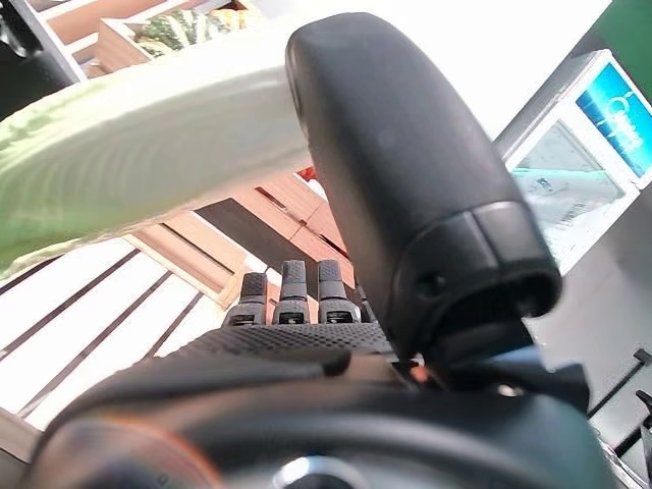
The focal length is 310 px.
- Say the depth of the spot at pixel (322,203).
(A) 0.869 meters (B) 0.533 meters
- B
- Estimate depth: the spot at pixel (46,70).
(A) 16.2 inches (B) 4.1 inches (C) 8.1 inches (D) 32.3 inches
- C
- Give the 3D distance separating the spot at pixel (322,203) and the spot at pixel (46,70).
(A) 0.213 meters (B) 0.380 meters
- B
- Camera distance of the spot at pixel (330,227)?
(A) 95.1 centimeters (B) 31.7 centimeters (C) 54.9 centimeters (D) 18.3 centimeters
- C
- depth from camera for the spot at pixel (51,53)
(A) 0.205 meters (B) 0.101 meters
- A
